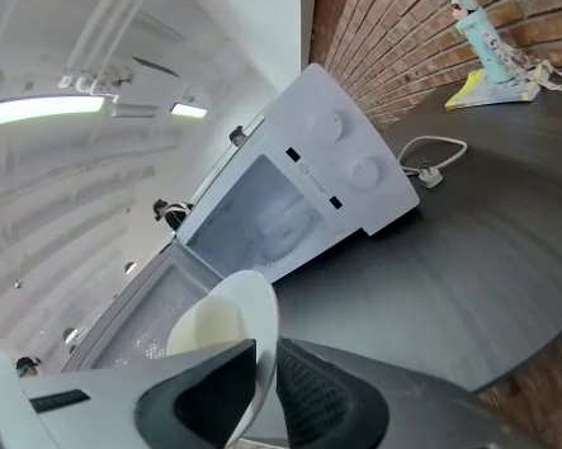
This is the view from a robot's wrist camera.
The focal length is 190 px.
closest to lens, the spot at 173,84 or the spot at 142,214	the spot at 173,84
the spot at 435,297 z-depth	0.16 m
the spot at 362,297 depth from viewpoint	0.24 m
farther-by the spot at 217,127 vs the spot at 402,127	3.75 m
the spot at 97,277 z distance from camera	3.69 m
